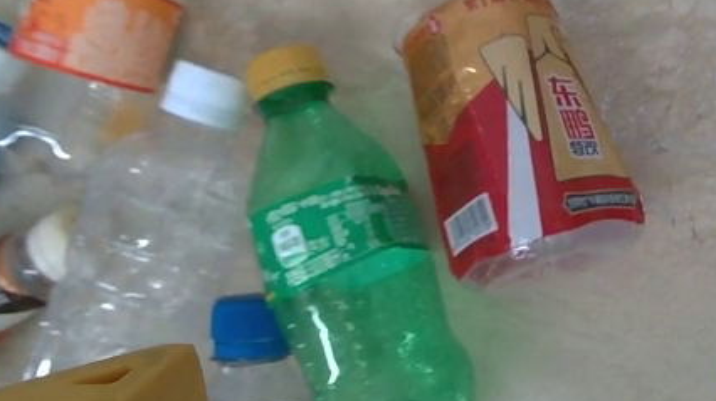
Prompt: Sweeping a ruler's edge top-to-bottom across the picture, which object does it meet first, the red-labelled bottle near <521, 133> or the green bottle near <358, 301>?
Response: The red-labelled bottle.

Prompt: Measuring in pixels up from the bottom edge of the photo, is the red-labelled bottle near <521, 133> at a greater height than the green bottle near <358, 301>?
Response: Yes.

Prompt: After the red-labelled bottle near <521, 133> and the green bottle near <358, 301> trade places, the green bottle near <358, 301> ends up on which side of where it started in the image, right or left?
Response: Right.

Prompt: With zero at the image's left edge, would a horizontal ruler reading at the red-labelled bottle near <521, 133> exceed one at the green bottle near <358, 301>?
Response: Yes.

